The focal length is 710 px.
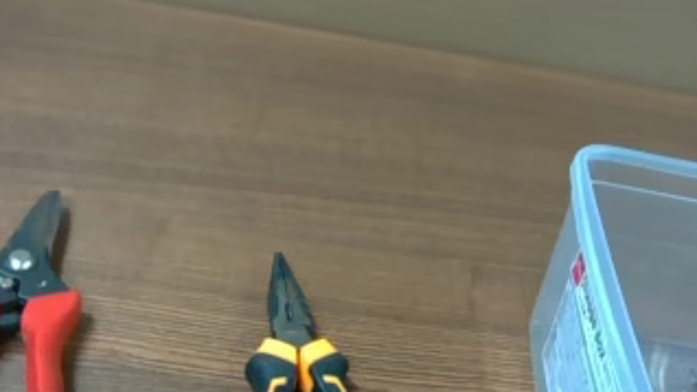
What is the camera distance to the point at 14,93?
0.449 m

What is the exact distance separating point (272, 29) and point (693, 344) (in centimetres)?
39.5

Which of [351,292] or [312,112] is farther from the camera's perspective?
[312,112]

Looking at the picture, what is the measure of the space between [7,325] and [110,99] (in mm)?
208

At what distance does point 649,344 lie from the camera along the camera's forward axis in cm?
35.0

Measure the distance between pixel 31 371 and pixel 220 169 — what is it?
17.7cm

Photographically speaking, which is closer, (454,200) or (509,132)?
(454,200)

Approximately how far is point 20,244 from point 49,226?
1.7cm

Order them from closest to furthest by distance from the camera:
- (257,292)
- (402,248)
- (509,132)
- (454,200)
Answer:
(257,292)
(402,248)
(454,200)
(509,132)

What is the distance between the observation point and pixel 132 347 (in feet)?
0.997

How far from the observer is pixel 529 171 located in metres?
0.476

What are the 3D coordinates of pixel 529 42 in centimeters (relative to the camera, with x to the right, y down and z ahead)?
(15.5, -13.1, 61.4)

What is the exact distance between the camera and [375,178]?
43.9 centimetres

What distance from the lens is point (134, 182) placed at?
15.63 inches

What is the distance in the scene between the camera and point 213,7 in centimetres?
60.4

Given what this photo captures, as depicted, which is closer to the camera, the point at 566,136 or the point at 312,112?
the point at 312,112

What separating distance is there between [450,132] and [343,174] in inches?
4.03

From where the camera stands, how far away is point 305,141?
46.0 cm

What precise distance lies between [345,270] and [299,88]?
0.192 meters

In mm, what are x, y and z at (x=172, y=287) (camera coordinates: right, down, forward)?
(-83, 44, 335)

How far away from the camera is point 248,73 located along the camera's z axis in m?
0.522

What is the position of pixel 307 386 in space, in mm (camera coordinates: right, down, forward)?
(-16, 77, 285)

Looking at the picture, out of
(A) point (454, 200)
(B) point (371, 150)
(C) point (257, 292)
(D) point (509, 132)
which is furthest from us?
(D) point (509, 132)
